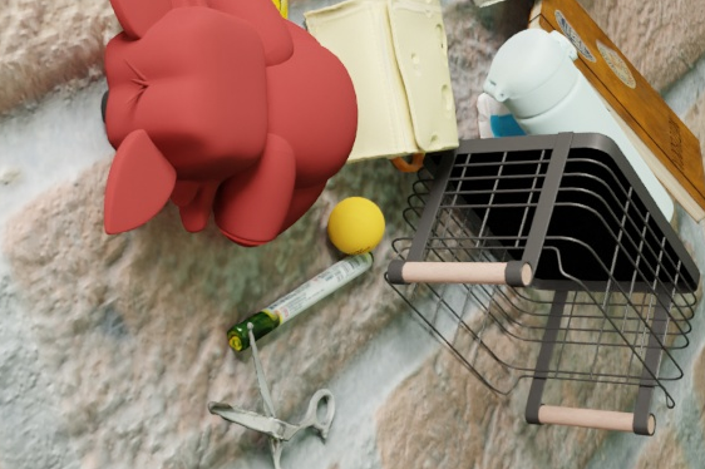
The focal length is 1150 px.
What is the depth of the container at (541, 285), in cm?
87.7
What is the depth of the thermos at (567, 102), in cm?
94.8
